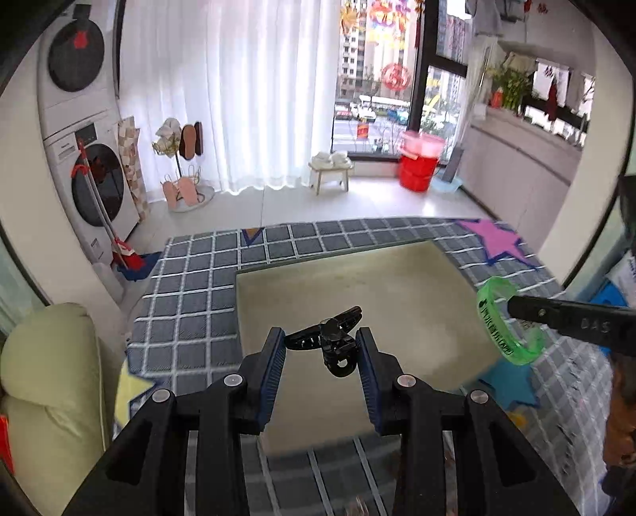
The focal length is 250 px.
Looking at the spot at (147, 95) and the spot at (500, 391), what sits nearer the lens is the spot at (500, 391).
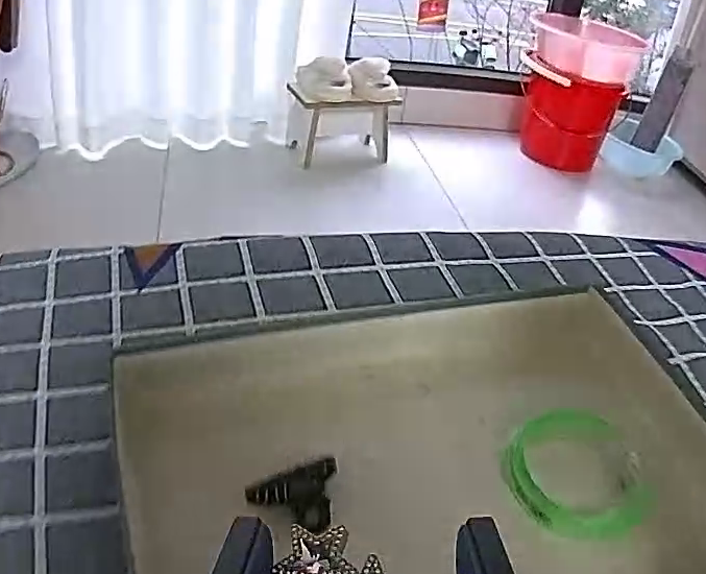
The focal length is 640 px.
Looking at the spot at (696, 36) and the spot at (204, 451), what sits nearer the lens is the spot at (204, 451).
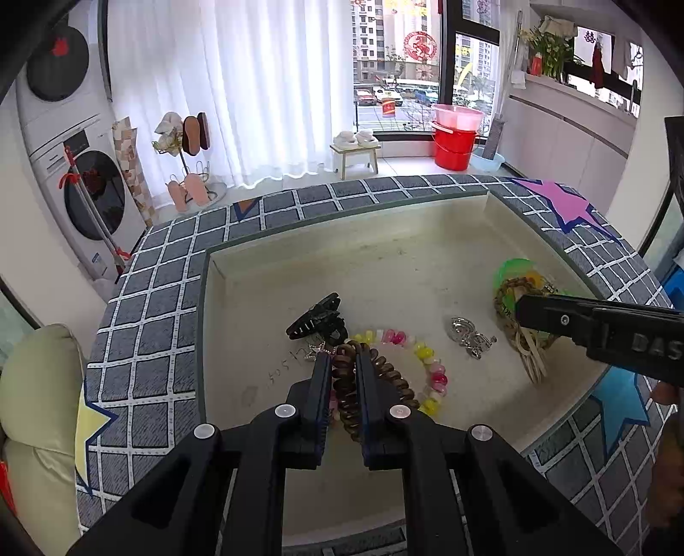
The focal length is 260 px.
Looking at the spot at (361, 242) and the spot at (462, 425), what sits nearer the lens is the spot at (462, 425).
